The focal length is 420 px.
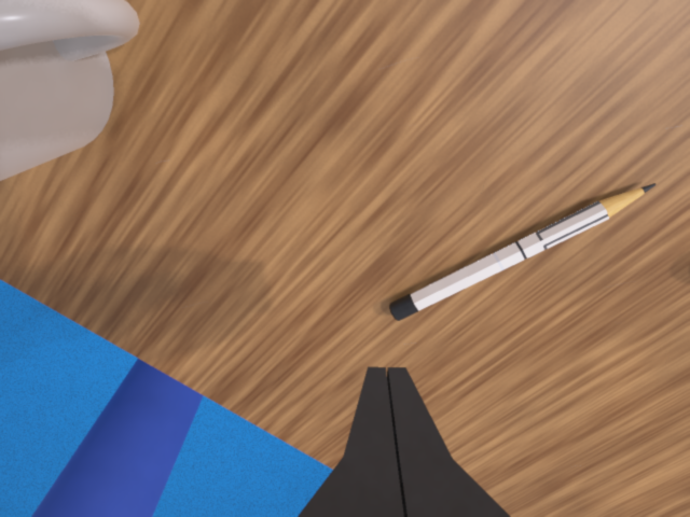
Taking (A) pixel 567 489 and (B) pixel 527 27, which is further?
(A) pixel 567 489

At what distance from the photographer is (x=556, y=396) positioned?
0.24 meters

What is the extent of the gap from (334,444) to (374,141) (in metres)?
0.19

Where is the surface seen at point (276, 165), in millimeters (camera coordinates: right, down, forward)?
(-30, -40, 182)

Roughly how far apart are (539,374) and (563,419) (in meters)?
0.04

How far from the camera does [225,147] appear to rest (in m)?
0.18

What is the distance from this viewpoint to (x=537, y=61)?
0.526 ft

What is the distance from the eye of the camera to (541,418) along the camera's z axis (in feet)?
0.82

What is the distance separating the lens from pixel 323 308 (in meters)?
0.22

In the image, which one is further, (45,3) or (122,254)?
(122,254)

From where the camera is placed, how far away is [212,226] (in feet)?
0.64

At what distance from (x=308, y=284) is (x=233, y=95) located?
3.67 inches

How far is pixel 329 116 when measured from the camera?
17.2 cm

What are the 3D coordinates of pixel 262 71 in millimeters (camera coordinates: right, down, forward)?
(-32, -73, 164)

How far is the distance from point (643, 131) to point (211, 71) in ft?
0.58

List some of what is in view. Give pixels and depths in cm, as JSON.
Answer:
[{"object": "pencil", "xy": [514, 253], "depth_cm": 18.9}]

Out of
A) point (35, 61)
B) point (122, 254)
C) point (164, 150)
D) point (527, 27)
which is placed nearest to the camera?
point (35, 61)

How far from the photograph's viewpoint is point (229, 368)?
0.24 metres
